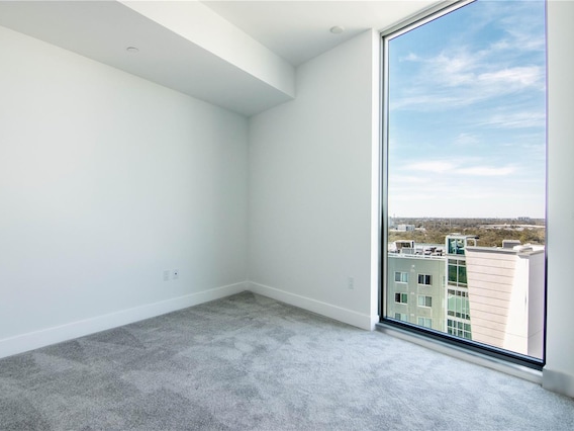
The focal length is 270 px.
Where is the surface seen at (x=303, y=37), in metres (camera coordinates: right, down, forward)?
(0.17, -1.82, 2.79)

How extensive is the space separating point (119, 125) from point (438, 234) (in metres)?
3.22

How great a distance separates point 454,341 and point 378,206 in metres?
1.31

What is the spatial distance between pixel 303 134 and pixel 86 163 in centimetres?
224

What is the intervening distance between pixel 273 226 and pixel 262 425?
7.86ft

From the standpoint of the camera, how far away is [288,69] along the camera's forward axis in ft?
10.6

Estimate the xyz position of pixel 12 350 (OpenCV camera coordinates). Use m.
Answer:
(-2.13, 1.05, 2.09)

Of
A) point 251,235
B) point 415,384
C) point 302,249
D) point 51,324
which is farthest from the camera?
point 251,235

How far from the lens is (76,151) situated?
2439 mm

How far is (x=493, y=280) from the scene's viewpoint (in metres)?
2.15

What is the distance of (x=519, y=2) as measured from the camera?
78.9 inches

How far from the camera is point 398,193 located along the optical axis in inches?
106

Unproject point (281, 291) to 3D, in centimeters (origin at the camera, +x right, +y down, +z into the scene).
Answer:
(-7, 97, 345)

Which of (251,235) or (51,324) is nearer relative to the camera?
(51,324)

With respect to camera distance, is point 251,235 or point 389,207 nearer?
point 389,207

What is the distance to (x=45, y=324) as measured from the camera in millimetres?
2265

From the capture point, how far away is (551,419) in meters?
1.49

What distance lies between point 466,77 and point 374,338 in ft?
7.77

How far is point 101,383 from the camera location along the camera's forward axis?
1761mm

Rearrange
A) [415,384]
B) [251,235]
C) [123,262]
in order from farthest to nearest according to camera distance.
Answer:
[251,235], [123,262], [415,384]

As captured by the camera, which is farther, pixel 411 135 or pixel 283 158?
pixel 283 158

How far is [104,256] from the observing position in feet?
8.57

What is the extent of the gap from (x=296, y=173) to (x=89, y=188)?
213cm
